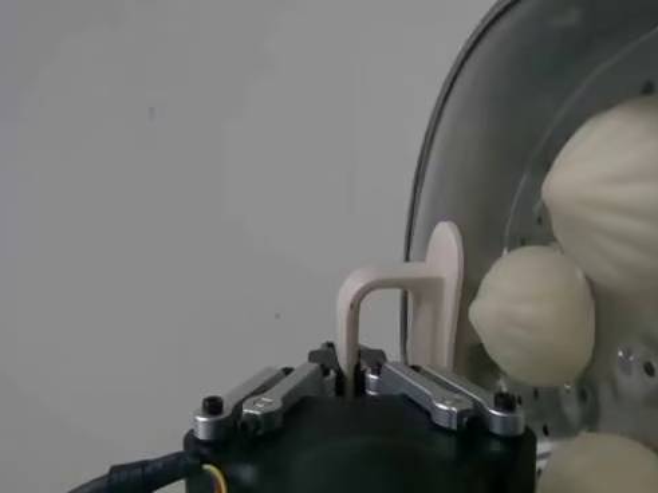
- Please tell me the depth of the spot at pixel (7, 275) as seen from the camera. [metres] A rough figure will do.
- 0.49 m
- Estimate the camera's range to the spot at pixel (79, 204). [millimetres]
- 480 mm
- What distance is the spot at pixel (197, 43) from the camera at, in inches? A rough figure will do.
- 18 in
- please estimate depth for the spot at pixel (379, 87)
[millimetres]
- 468 mm
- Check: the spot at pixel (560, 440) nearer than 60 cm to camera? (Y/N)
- Y
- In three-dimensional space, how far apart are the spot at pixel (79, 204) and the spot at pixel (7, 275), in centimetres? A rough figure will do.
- 12 cm
